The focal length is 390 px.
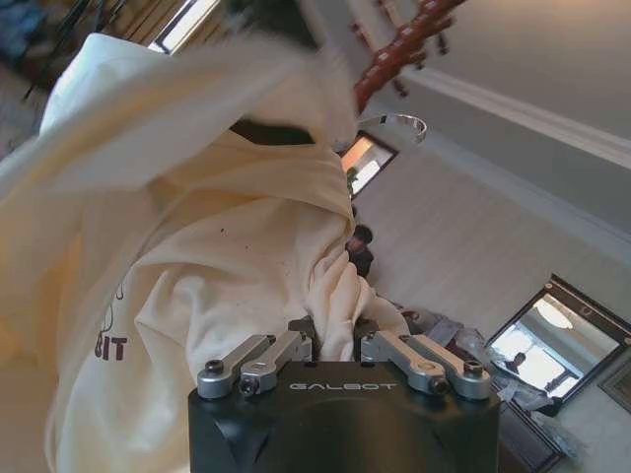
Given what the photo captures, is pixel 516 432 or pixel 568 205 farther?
pixel 568 205

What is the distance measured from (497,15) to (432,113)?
1693 millimetres

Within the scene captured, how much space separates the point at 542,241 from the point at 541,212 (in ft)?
1.016

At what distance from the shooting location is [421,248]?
418.2 cm

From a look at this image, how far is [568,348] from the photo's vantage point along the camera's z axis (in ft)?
10.051

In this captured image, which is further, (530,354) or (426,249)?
(426,249)

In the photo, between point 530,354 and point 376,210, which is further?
point 376,210

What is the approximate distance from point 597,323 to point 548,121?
64.45 inches

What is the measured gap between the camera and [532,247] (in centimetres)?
355.7

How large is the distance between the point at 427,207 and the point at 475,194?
1.721 feet

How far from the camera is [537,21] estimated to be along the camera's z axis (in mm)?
2304

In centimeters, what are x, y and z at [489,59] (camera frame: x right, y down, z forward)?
(137.0, -138.7, 294.1)

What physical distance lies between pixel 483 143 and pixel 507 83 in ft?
2.917

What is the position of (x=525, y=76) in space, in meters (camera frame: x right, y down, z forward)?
(1.554, -1.184, 2.766)

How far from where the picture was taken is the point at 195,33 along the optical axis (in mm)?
4605

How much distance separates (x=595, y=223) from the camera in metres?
3.340

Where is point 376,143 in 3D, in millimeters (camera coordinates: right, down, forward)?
(870, -1295, 5188)

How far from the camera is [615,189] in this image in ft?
9.169

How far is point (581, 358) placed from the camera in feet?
9.810

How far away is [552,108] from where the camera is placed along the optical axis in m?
2.821

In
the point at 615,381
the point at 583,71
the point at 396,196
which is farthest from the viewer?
the point at 396,196

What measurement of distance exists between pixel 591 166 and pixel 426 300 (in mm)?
1832

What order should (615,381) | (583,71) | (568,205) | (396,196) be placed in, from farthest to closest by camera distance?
(396,196), (568,205), (615,381), (583,71)
